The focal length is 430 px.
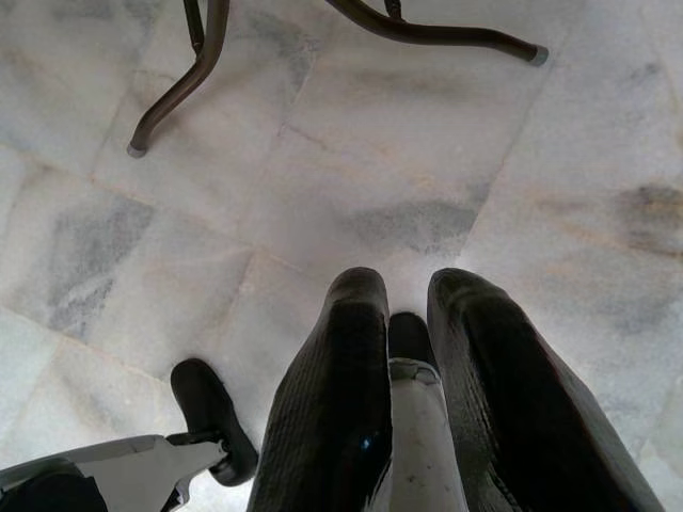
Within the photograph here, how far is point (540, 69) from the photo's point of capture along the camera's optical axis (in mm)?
639

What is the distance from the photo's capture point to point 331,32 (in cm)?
68.7

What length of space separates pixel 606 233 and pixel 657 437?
0.285 metres

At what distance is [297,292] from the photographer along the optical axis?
2.151ft

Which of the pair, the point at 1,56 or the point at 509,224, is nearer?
the point at 509,224

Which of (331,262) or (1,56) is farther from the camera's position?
(1,56)

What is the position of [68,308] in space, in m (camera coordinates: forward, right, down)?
(0.711, -0.454, 0.098)

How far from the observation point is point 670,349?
58.5 cm

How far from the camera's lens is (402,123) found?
658 millimetres

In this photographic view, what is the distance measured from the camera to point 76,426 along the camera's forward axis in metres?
0.691

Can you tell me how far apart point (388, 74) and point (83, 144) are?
0.533 meters

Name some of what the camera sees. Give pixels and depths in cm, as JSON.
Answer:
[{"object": "tiled floor", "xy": [427, 160], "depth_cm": 64.8}]

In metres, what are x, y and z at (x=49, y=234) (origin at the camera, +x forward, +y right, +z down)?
(0.731, -0.500, -0.027)

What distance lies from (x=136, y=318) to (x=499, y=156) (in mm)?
620

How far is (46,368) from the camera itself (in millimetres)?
708

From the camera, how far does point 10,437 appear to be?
2.321ft

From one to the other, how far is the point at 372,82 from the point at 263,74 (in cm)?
18.0
